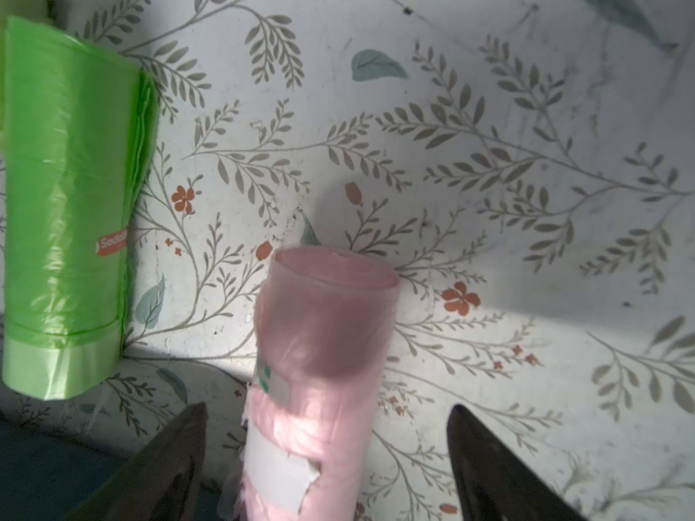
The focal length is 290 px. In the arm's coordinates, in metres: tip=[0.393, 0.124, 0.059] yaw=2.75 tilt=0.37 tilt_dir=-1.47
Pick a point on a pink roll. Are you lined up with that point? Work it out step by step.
Pink roll: pixel (321, 361)
Where the gripper would land: (331, 419)
Offset right in the image ≈ -0.004 m
Offset up in the image ≈ 0.019 m
Image right, in the arm's axes = (cos(yaw), sin(yaw)) = (cos(2.75), sin(2.75)) = (-0.924, 0.382)
Image up, in the arm's axes = (-sin(yaw), cos(yaw)) = (-0.382, -0.924)
Move = offset right × image right + offset up × image up = -0.004 × (-0.924, 0.382) + 0.019 × (-0.382, -0.924) = (-0.004, -0.019) m
Goal = tip + move = (0.393, 0.124) + (-0.004, -0.019) = (0.389, 0.105) m
Distance to move = √((-0.004)² + (-0.019)²) = 0.019 m
Lined up (within 0.02 m)? 0.019 < 0.02, so yes
